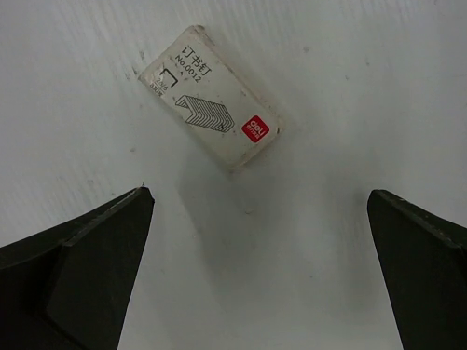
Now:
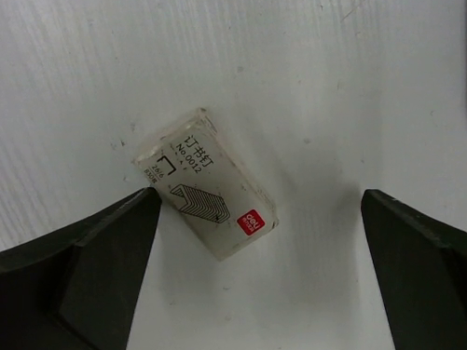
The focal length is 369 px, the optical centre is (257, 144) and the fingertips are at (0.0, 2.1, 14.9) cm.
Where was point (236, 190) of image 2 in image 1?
[236, 96]
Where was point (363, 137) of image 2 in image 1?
[364, 39]
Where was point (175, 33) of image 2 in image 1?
out of view
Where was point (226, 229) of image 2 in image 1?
[233, 138]
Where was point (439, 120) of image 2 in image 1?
[446, 9]
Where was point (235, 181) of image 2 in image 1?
[234, 87]
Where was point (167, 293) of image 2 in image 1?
[193, 219]
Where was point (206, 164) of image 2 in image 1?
[205, 72]
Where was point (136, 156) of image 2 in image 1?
[143, 74]
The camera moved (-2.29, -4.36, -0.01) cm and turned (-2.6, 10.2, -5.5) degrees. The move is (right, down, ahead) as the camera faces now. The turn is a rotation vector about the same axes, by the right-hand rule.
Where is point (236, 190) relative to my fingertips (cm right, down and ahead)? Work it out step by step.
In image 1: (236, 96)
Lens distortion: small
With the camera's turn undone = (236, 96) rotated by (2.6, -10.2, 5.5) degrees = (174, 72)
Shift in y = 72 - 190 = -118 px
Pixels from centre = 72 - 144 = -72 px
Depth = (focal length * move down - pixels from centre * move ahead) / shift = (369 * (-4.36) - (-72) * (-0.01)) / (-118) = (-1608.84 - 0.72) / (-118) = -1609.56 / (-118) = 13.6 cm
Right of the camera = (x - centre x) * depth / focal length = (236 - 257) * 13.6 / 369 = -0.8 cm
Down from the camera = (y - centre y) * depth / focal length = (190 - 144) * 13.6 / 369 = 1.7 cm
From the fingertips = (right, down, depth) - fingertips = (-0.8, 1.7, 13.6) - (0.0, 2.1, 14.9) = (-0.8, -0.4, -1.3) cm
If I closed now, would that point be between the fingertips? maybe
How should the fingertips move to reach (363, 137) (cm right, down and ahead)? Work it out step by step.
In image 1: (364, 39)
Lens distortion: small
With the camera's turn undone = (364, 39) rotated by (2.6, -10.2, 5.5) degrees = (307, 32)
Shift in y = 32 - 137 = -105 px
Pixels from centre = 32 - 144 = -112 px
Depth = (focal length * move down - pixels from centre * move ahead) / shift = (369 * (-4.36) - (-112) * (-0.01)) / (-105) = (-1608.84 - 1.12) / (-105) = -1609.96 / (-105) = 15.3 cm
Right of the camera = (x - centre x) * depth / focal length = (363 - 257) * 15.3 / 369 = 4.4 cm
Down from the camera = (y - centre y) * depth / focal length = (137 - 144) * 15.3 / 369 = -0.3 cm
From the fingertips = (right, down, depth) - fingertips = (4.4, -0.3, 15.3) - (0.0, 2.1, 14.9) = (4.4, -2.4, 0.4) cm
If I closed now, would that point be between the fingertips? no
